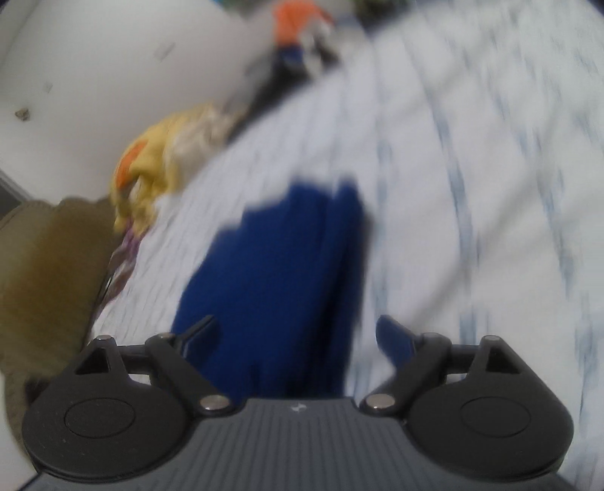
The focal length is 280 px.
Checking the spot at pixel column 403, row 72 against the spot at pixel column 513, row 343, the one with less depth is the spot at pixel column 513, row 343.
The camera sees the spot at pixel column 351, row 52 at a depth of 56 centimeters.
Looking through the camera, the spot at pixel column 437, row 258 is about 17 centimeters away.
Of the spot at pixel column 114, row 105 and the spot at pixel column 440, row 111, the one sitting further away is the spot at pixel column 114, row 105.
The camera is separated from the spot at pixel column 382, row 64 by 39 centimeters.
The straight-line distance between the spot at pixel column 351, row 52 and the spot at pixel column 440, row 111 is 48 centimeters.
